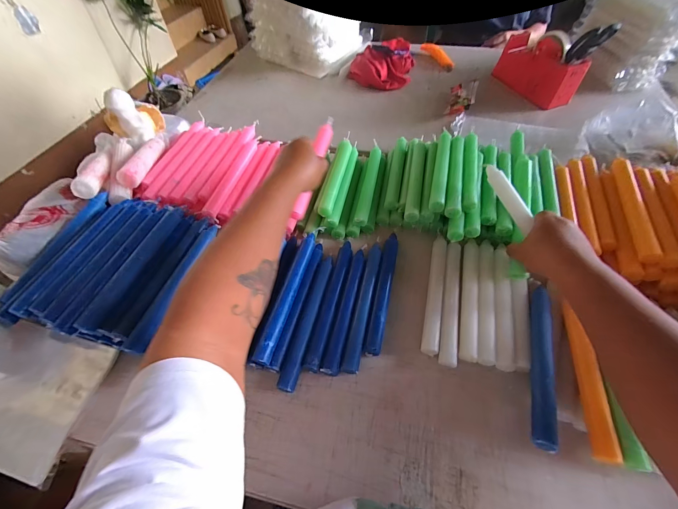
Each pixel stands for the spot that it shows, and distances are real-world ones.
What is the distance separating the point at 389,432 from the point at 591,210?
1.446 feet

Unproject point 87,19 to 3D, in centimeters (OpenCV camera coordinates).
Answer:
(-129.9, -120.9, 157.0)

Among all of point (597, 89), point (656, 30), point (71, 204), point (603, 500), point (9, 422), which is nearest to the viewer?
point (603, 500)

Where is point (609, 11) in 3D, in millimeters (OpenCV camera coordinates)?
(685, -615, 768)

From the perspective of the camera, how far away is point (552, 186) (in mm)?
495

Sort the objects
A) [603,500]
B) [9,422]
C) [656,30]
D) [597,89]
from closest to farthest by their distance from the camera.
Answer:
1. [603,500]
2. [9,422]
3. [656,30]
4. [597,89]

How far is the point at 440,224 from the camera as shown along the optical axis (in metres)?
0.51

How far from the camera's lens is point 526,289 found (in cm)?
43.2

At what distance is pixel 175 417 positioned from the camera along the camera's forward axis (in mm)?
205

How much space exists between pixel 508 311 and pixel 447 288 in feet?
0.27

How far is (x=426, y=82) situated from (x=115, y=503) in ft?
3.23

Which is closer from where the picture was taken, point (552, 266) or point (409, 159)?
point (552, 266)

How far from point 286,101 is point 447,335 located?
729mm

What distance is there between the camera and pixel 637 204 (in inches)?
17.29

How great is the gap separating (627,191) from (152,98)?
2279 millimetres

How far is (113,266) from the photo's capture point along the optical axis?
0.41 metres

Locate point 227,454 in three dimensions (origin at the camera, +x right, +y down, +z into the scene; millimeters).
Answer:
(-81, 146, 222)

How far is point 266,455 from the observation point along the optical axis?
34.4cm

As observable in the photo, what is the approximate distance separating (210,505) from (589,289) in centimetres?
37.4

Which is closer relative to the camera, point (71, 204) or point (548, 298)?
point (548, 298)

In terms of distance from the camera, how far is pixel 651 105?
1.866 feet

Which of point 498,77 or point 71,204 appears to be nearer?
point 71,204

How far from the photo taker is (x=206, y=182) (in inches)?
20.98
